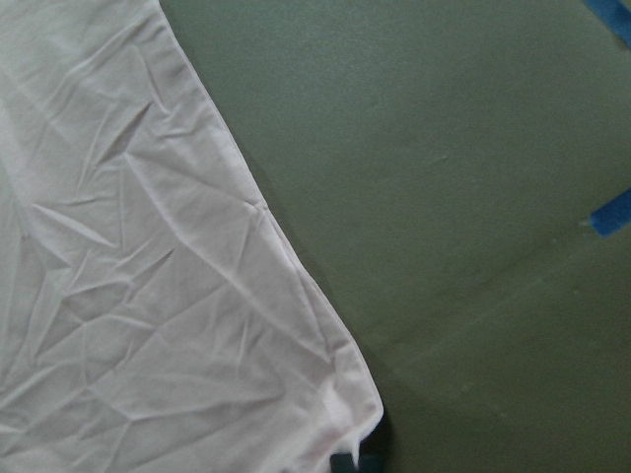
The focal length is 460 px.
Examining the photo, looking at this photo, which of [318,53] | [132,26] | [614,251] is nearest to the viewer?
[614,251]

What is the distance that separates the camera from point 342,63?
206 millimetres

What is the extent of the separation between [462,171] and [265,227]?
0.087 metres

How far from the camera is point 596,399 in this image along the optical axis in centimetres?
16.3

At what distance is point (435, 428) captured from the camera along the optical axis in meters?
0.173

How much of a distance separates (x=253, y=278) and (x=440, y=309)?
7.9 centimetres

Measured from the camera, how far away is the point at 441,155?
0.189 metres

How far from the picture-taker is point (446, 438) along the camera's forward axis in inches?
6.77

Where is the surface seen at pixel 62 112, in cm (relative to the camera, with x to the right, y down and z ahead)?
(-13.2, -6.4, 23.6)

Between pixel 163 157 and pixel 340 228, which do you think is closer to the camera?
pixel 340 228

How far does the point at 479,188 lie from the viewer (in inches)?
7.22

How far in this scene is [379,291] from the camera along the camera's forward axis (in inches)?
7.35

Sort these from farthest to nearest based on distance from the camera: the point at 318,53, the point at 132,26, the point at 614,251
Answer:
the point at 132,26, the point at 318,53, the point at 614,251

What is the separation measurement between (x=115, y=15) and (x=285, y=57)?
0.327 feet

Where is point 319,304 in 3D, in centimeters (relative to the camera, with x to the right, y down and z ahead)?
(0.1, 2.9, 19.1)

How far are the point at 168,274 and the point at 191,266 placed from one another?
0.040 ft

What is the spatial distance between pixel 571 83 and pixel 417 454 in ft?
0.518

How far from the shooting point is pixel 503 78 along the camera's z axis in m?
0.188

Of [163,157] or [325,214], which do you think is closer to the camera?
[325,214]

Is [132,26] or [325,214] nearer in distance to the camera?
[325,214]

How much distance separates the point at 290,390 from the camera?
0.188m

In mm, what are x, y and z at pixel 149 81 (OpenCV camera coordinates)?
(-83, -77, 227)

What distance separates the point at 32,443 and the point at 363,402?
0.157m
